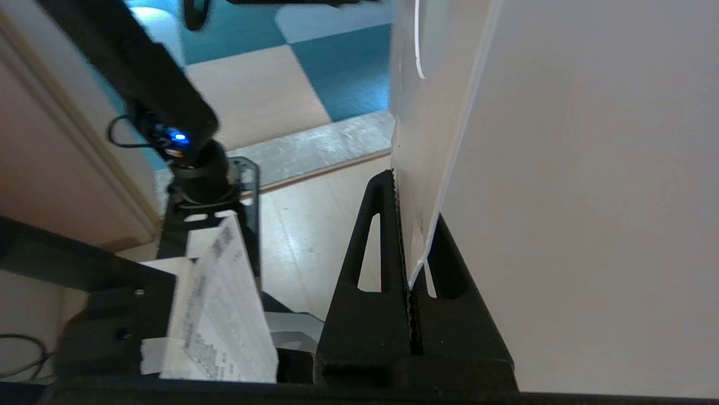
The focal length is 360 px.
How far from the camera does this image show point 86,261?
8.26 inches

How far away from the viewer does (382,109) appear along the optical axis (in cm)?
154.7

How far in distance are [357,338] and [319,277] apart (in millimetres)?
1038

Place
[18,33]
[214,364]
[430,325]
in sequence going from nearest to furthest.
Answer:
[430,325]
[214,364]
[18,33]

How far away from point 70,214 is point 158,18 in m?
1.72

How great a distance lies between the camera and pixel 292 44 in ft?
6.32

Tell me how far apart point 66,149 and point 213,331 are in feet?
2.73

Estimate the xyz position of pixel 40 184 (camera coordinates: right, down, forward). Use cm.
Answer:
(-79.1, -4.6, 89.3)

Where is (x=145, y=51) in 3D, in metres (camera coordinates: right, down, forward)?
(-0.237, -0.168, 0.399)

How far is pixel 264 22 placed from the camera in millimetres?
2091

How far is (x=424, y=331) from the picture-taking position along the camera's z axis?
0.248 ft

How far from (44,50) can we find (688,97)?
1.09 m

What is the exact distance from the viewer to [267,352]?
1.584 ft

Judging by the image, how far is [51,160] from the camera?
2.835 ft

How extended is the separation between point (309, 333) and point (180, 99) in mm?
513

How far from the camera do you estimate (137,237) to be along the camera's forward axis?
1.13 meters

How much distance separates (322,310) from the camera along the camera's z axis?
1.02 meters

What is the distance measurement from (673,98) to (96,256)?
0.40 metres

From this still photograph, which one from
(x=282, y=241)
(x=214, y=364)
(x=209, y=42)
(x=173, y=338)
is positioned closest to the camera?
(x=173, y=338)

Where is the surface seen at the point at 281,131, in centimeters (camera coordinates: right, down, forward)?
(-32.2, -29.5, 148.8)

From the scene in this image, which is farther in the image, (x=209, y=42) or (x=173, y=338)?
(x=209, y=42)

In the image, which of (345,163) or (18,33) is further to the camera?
(345,163)

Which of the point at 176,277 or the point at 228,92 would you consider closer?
the point at 176,277
